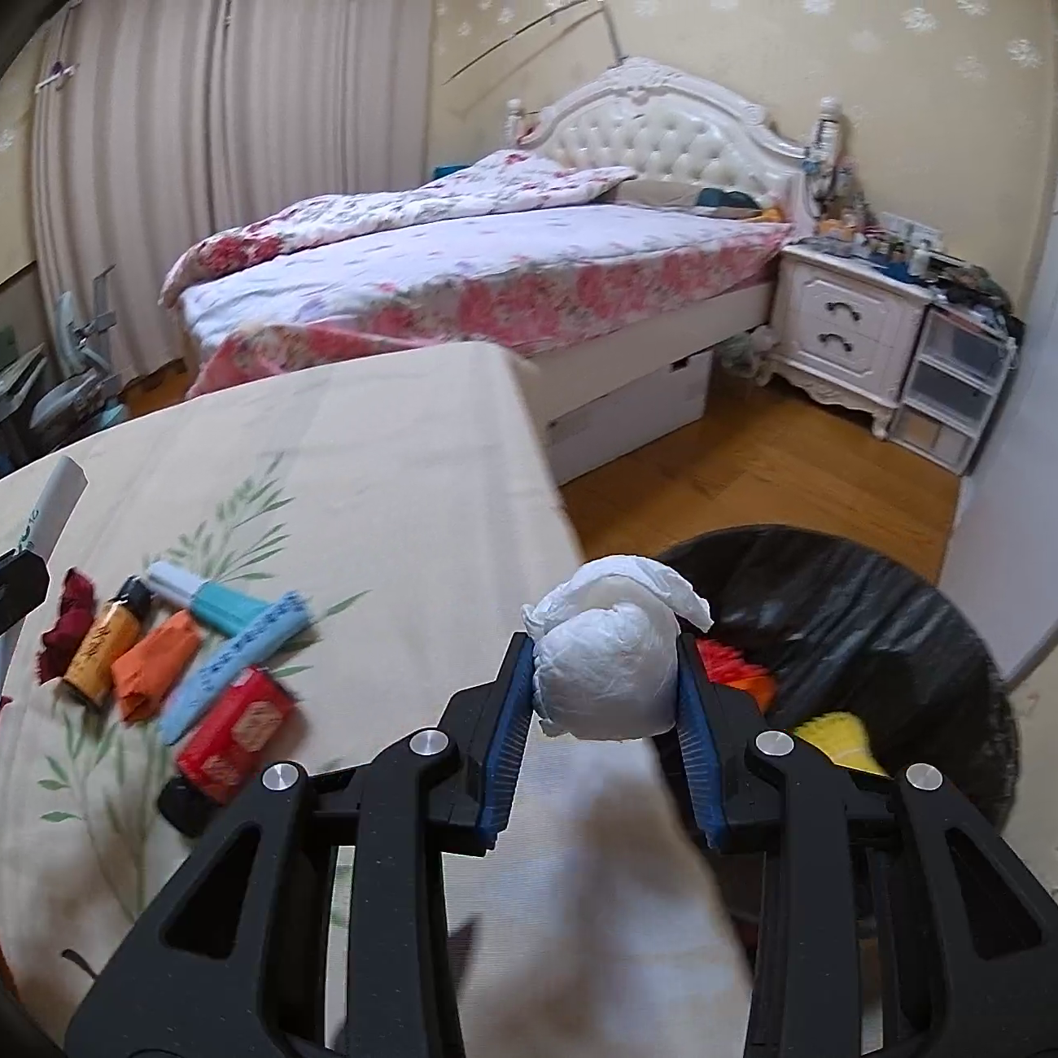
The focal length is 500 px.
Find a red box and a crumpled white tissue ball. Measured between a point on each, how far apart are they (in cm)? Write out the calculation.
Red box: at (237, 724), depth ≈ 12.3 cm
Crumpled white tissue ball: at (608, 676), depth ≈ 9.7 cm
Difference across the image ≈ 12.7 cm
Depth difference = 12.3 - 9.7 = 2.6 cm
Distance = √(difference across the image² + depth difference²) = √(12.7² + 2.6²) = 13.0 cm
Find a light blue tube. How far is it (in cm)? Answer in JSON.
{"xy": [212, 602], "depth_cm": 17.5}
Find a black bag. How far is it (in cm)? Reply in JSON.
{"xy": [888, 619], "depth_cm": 30.7}
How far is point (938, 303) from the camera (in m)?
1.23
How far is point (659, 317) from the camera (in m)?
1.17
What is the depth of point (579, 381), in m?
1.07
